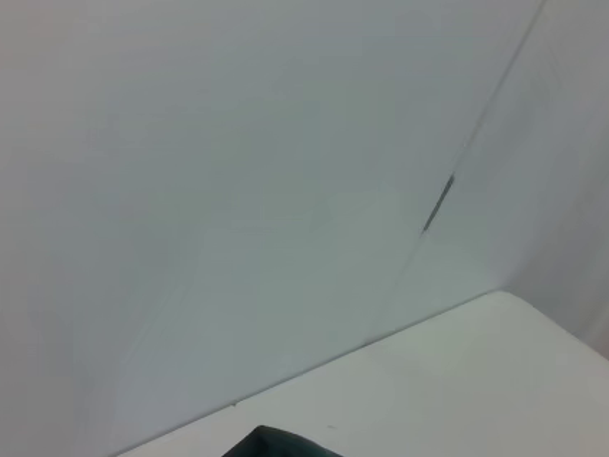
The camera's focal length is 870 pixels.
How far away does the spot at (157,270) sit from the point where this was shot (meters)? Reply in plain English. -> The spot at (157,270) appears at a camera distance of 0.393 m.
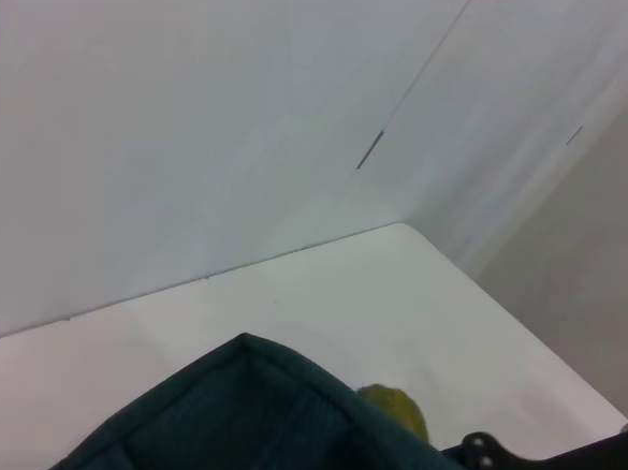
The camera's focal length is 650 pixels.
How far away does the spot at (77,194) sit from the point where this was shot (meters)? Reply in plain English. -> The spot at (77,194) appears at a camera distance of 0.356 m.
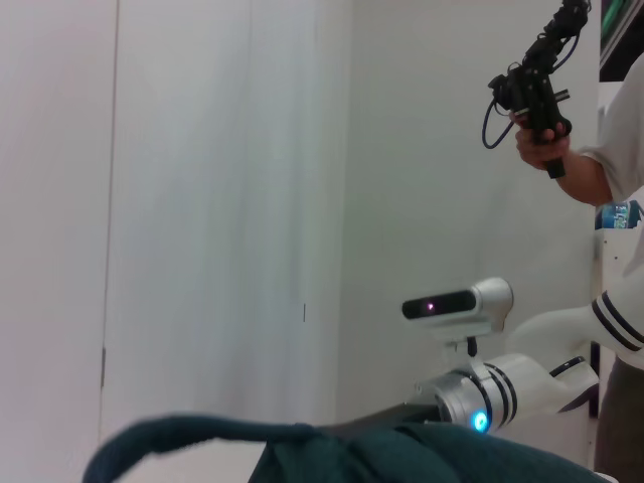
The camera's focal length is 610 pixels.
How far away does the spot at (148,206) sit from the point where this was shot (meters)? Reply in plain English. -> The spot at (148,206) appears at a camera distance of 0.759 m.
